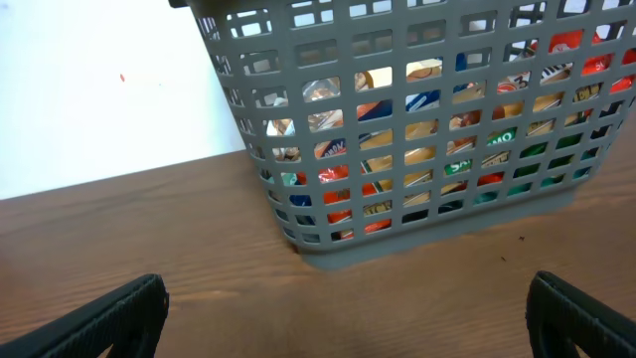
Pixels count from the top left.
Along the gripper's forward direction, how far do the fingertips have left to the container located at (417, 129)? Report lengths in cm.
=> 17.4
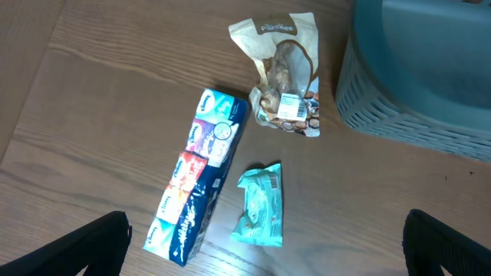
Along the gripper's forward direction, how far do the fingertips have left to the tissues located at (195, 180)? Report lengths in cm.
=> 23.2
